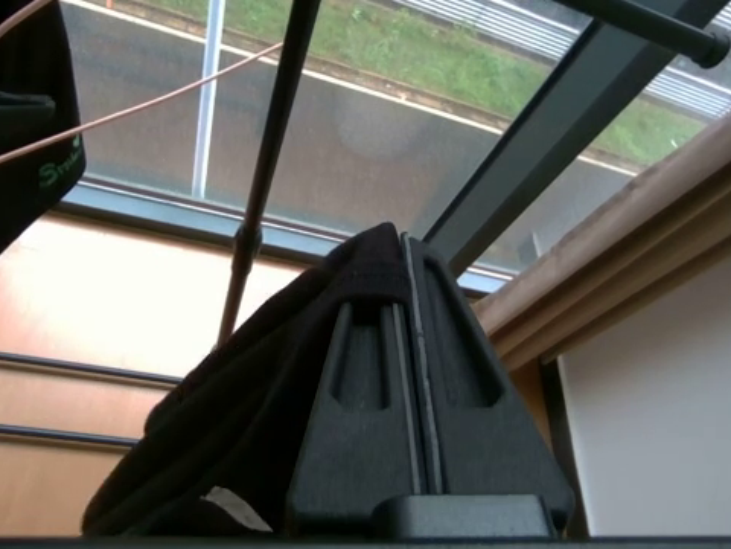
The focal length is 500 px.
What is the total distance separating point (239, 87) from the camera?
3.591 ft

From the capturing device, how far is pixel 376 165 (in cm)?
127.2

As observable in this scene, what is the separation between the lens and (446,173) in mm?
1278

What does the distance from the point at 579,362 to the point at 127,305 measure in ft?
3.82

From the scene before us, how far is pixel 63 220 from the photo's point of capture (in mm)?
1226

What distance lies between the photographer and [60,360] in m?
1.09

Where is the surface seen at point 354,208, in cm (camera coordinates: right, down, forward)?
(-3.2, -19.1, 142.2)

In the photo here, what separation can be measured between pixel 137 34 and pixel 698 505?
4.828 ft

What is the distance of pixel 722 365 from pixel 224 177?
1.23m

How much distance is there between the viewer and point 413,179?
51.50 inches

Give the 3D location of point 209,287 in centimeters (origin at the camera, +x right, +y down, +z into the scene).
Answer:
(-41.2, 3.3, 130.8)

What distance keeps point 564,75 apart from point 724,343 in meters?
0.62

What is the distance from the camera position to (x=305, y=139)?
3.949 feet

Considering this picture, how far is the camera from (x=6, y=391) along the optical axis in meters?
1.04

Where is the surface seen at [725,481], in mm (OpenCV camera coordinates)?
(709, 407, 976)

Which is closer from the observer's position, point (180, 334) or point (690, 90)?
point (690, 90)

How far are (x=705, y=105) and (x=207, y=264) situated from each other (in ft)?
3.81

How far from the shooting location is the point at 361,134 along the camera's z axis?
118.7 cm

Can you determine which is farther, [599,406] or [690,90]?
[599,406]

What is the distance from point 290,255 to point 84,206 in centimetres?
53.7
